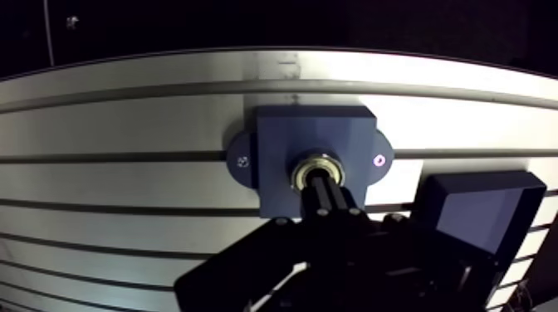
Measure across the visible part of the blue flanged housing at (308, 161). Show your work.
True span ≈ 11.8 cm
Edges: (226, 161), (392, 161)
Span in pixels = 392 - 226 = 166 px
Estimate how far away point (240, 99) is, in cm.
20.8
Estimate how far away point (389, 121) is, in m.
0.214
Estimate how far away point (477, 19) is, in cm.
18.2
